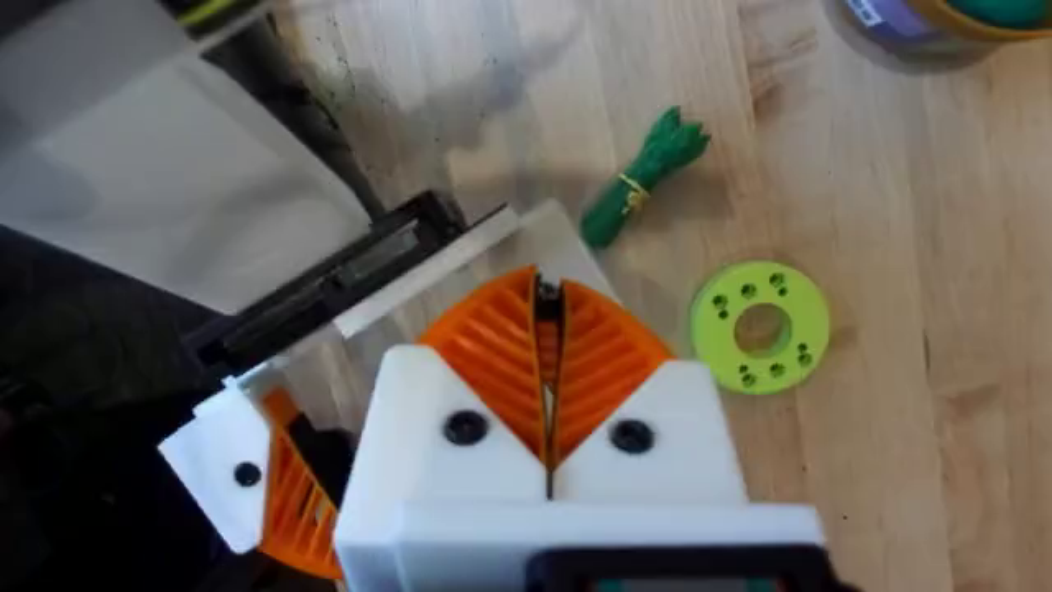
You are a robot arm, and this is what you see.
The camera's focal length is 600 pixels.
how wide would u say the lime-green disc located at (750,285) is
=> ~9 centimeters
Estimate the camera's range to the lime-green disc located at (750,285).
=> ~39 centimeters
